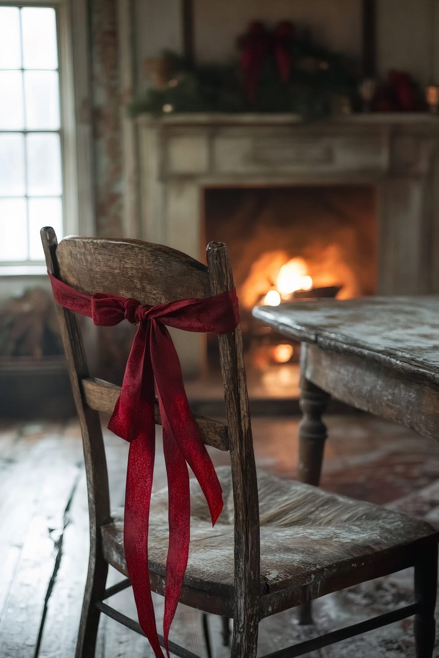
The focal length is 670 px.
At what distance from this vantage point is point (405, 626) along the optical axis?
1.63m

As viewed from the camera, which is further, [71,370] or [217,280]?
[71,370]

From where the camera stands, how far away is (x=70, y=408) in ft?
11.6

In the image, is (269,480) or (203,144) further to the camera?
(203,144)

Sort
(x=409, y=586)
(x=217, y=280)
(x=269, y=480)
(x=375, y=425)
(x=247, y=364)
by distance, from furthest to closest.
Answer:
1. (x=247, y=364)
2. (x=375, y=425)
3. (x=409, y=586)
4. (x=269, y=480)
5. (x=217, y=280)

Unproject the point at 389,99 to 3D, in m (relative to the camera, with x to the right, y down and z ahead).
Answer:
(0.93, -1.26, 3.68)

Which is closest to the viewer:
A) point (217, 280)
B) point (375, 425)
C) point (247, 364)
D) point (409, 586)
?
point (217, 280)

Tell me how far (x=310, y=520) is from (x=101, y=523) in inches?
14.6

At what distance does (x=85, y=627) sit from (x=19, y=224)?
10.1 ft

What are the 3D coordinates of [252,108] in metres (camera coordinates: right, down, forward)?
(0.18, -1.18, 3.58)

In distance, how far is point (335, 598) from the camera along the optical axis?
5.77ft

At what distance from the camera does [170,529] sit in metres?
0.96

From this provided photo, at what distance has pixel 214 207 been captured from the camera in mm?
4102

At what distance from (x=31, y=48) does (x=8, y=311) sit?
1.50m

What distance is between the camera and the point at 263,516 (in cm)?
123

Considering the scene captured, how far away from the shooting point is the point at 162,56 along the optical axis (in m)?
3.52

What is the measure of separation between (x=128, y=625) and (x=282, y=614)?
65 cm

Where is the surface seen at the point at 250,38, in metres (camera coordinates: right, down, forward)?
(0.16, -1.54, 3.56)

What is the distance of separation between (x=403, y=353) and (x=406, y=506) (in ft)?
4.65

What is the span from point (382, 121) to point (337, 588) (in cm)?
308

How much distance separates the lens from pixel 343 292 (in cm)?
412

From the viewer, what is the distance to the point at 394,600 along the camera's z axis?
5.69 ft

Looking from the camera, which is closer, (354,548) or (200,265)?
(200,265)
